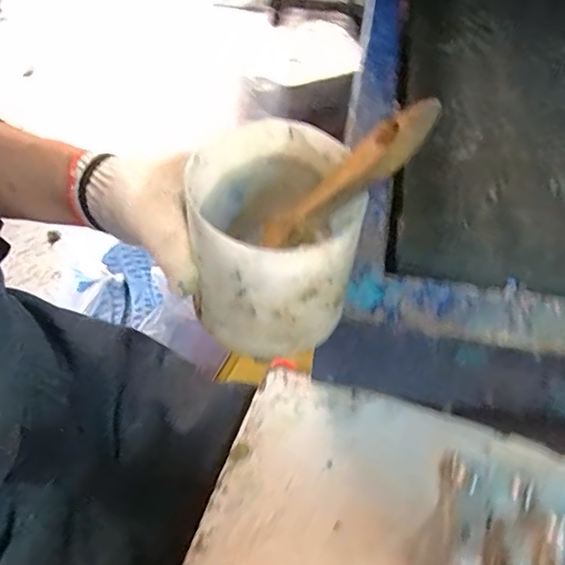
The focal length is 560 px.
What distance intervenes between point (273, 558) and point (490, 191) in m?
0.334

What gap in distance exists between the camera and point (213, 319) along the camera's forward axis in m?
0.305

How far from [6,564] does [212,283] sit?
0.219m

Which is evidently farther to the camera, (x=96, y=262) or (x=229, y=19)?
(x=229, y=19)

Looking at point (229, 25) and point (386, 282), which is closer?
point (386, 282)

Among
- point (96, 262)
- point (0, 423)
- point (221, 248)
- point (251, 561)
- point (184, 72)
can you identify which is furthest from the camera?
point (184, 72)

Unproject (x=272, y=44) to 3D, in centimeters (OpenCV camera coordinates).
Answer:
(-3.4, -81.8, 191.7)

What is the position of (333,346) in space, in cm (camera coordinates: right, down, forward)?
(3.8, 4.8, 41.8)

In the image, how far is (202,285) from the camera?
0.947 ft

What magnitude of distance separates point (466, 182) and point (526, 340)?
6.26 inches

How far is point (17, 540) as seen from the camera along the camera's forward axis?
1.113ft

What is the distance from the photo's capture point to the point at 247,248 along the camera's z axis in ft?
0.796

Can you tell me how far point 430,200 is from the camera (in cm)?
45.6

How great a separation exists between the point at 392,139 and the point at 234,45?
1.948 metres

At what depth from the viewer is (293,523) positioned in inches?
15.92

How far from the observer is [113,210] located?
318mm

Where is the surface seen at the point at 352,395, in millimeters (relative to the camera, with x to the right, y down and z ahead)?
(59, 95, 468)

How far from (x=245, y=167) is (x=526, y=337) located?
0.722 ft

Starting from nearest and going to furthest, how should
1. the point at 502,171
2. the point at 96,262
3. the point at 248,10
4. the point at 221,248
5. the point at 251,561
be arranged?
the point at 221,248
the point at 251,561
the point at 502,171
the point at 96,262
the point at 248,10

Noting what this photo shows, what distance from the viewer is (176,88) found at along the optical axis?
221.2 centimetres

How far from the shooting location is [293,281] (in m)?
0.257

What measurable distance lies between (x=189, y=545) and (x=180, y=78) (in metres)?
2.074

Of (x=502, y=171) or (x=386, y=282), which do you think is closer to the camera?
(x=386, y=282)
